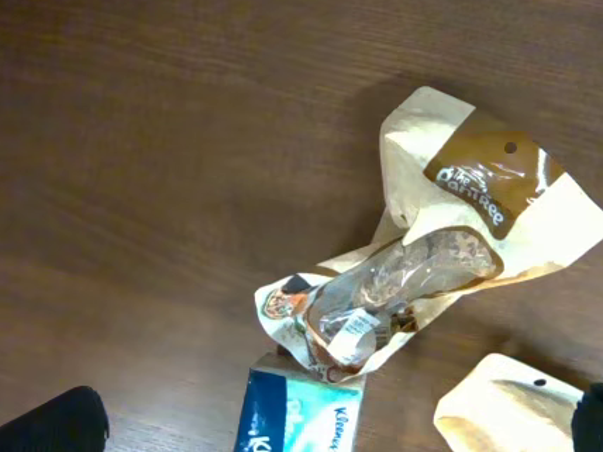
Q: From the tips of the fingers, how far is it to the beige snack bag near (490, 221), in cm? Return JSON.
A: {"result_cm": 22.0}
